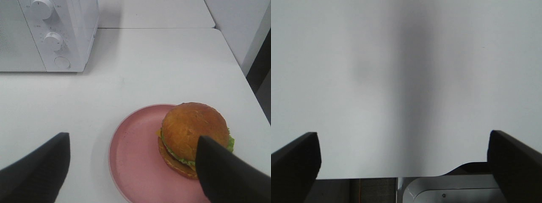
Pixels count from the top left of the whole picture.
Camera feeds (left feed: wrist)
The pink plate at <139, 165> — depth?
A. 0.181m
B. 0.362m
B
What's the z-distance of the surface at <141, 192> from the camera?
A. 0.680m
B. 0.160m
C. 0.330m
C
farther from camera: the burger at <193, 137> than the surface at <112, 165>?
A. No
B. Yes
A
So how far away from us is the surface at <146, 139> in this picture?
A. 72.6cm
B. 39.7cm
B
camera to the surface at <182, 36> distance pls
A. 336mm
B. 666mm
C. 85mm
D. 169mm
B
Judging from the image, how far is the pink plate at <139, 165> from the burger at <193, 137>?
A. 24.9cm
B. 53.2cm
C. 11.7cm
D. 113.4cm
C
